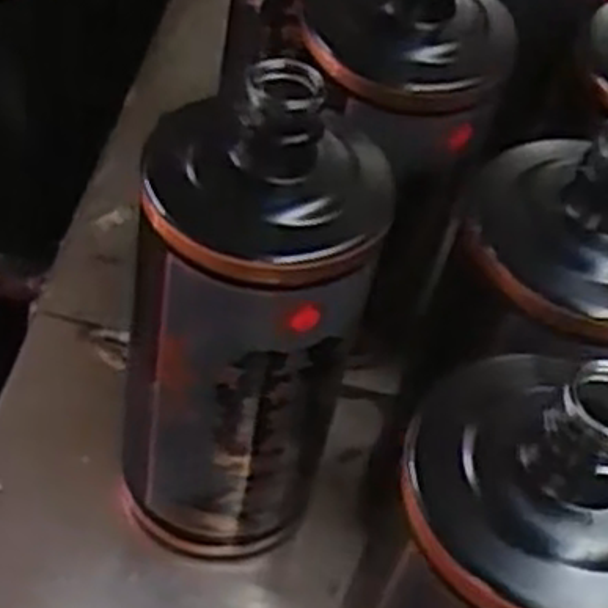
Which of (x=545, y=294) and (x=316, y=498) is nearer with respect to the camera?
(x=545, y=294)

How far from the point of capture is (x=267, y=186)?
1.076ft

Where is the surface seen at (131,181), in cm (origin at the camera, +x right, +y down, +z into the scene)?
(-9.1, -6.4, 57.1)

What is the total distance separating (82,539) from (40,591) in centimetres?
2.7

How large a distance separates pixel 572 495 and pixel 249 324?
11.4 centimetres

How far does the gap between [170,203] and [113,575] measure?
0.17m

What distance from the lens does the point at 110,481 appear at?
1.489 ft

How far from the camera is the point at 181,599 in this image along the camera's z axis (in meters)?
0.42

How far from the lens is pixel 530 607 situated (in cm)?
25.6

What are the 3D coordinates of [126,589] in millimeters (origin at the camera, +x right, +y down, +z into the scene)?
(-69, 111, 422)

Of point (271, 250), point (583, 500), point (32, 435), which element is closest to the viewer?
point (583, 500)

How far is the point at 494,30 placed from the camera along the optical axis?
0.42 meters

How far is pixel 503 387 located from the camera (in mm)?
300

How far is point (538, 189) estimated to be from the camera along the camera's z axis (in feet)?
1.16

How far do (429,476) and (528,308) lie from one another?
0.07 meters

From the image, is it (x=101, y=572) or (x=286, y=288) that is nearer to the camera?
(x=286, y=288)

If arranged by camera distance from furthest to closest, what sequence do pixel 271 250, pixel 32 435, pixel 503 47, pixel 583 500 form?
pixel 32 435 → pixel 503 47 → pixel 271 250 → pixel 583 500

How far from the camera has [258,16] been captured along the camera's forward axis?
487 millimetres

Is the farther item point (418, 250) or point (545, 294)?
point (418, 250)

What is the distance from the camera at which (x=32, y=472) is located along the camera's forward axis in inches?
17.80

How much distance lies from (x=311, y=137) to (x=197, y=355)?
80mm

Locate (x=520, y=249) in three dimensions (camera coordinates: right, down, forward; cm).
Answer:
(6.6, -1.7, 33.8)
